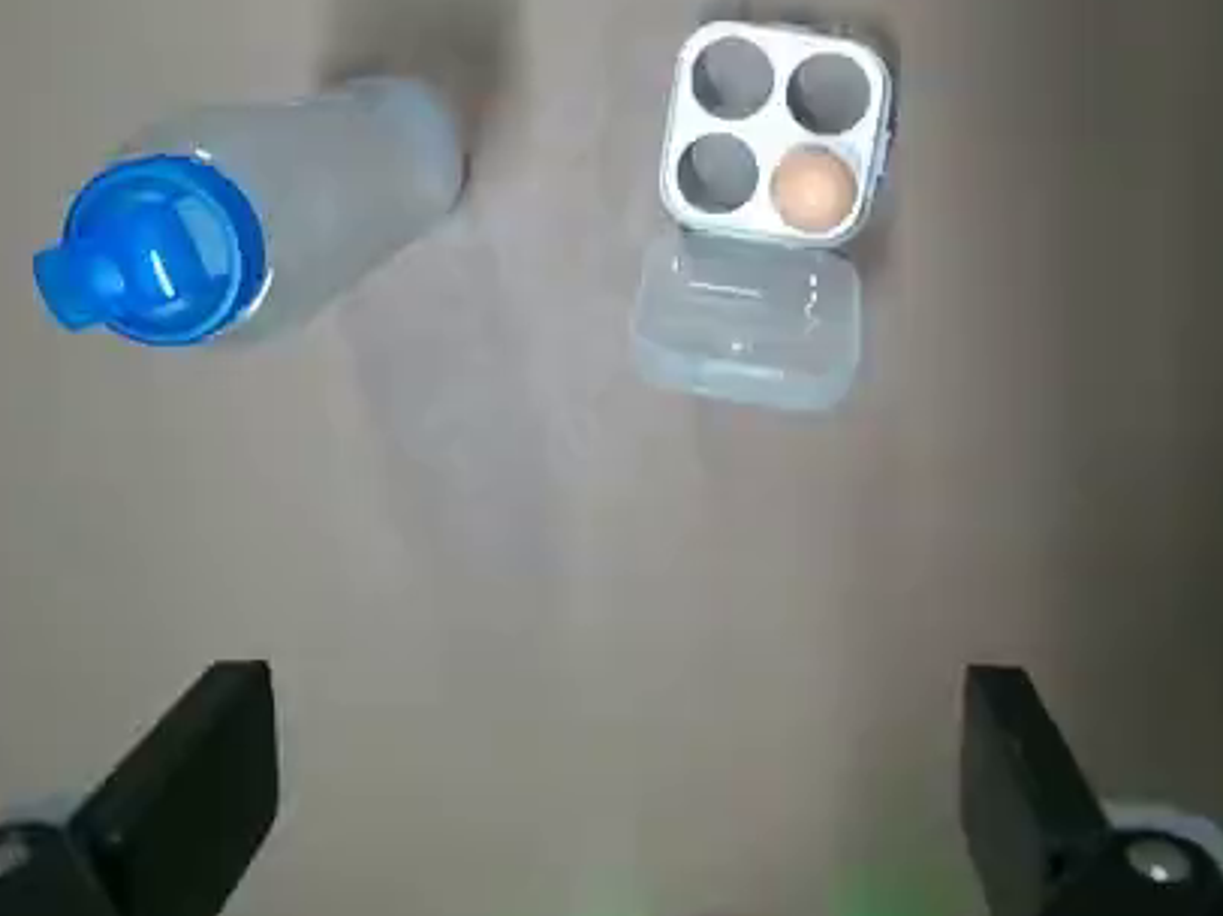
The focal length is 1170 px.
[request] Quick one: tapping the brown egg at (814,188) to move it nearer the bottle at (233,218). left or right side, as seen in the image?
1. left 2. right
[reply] 2.
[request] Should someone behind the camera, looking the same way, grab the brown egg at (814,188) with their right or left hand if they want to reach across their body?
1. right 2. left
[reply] 2.
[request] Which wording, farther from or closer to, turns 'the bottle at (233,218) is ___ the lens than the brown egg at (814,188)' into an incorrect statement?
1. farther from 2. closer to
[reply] 1.
